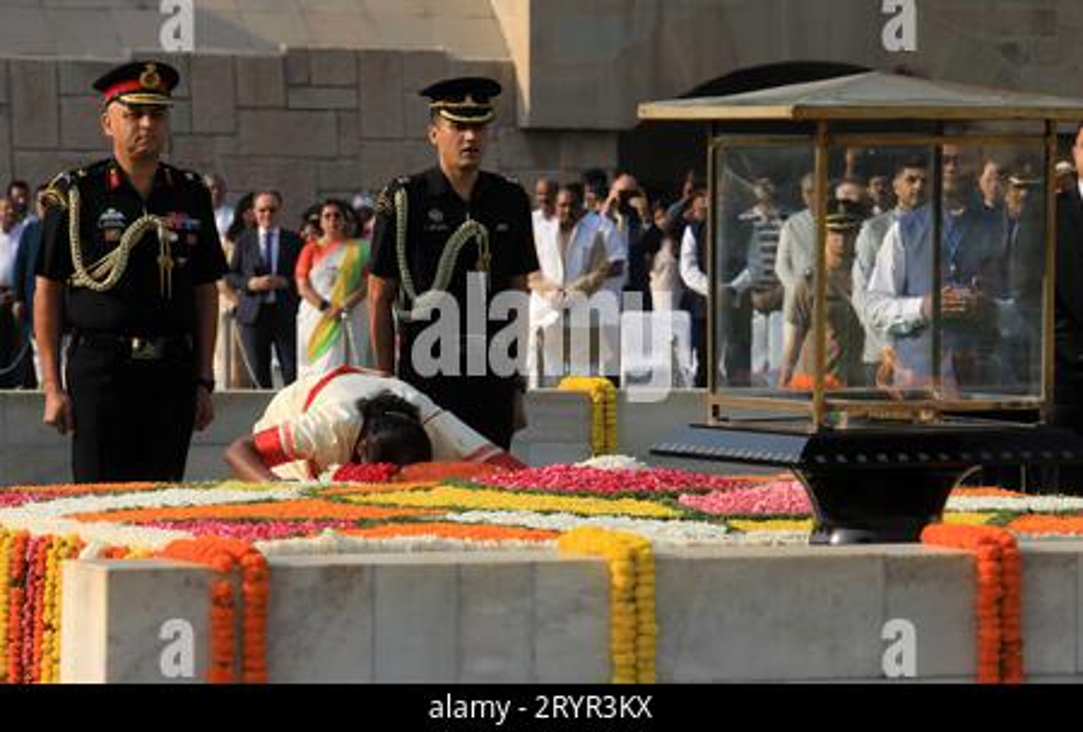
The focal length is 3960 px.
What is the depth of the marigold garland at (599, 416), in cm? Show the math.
Endpoints: (573, 376), (613, 453)
Real size ~ 38.4 cm
Size in the image = sqrt((613 - 573)**2 + (453 - 376)**2) = 87 px
Distance from the camera = focal length * real size / size in the image = 3960 * 38.4 / 87 = 1747.9 cm
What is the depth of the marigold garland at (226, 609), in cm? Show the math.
Endpoints: (202, 536), (264, 682)
Real size ~ 37.9 cm
Size in the image = sqrt((264 - 202)**2 + (682 - 536)**2) = 159 px
Distance from the camera = focal length * real size / size in the image = 3960 * 37.9 / 159 = 943.9 cm
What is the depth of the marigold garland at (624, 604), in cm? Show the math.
Endpoints: (588, 526), (653, 683)
Real size ~ 42.0 cm
Size in the image = sqrt((653 - 588)**2 + (683 - 526)**2) = 170 px
Distance from the camera = focal length * real size / size in the image = 3960 * 42.0 / 170 = 978.4 cm
